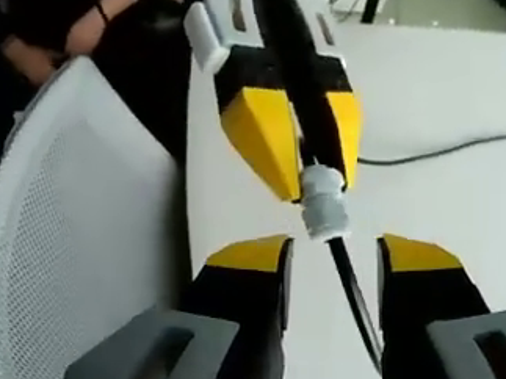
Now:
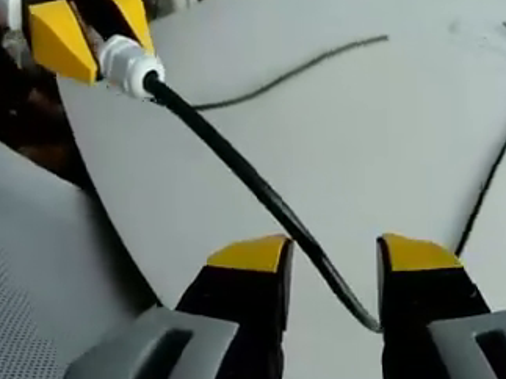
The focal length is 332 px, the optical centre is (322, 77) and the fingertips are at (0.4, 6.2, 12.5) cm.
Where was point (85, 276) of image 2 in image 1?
[137, 243]
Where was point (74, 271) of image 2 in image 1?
[129, 235]
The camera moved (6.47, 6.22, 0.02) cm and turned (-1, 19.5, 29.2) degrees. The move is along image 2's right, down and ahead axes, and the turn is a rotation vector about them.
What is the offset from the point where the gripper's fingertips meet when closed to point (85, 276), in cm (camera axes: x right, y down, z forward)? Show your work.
In image 1: (137, 243)
Lens distortion: too large to triangulate
Depth ~ 20.5 cm
Right of the camera ~ -21.8 cm
Down from the camera ~ 18.3 cm
From the fingertips = (right, down, depth) - fingertips = (-21.8, 18.3, 20.5) - (0.4, 6.2, 12.5) = (-22.2, 12.1, 8.0) cm
Between the fingers? no
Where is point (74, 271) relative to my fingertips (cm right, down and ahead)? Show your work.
In image 1: (129, 235)
Lens distortion: too large to triangulate
Depth ~ 19.9 cm
Right of the camera ~ -22.6 cm
Down from the camera ~ 17.7 cm
From the fingertips = (right, down, depth) - fingertips = (-22.6, 17.7, 19.9) - (0.4, 6.2, 12.5) = (-23.0, 11.5, 7.4) cm
Between the fingers? no
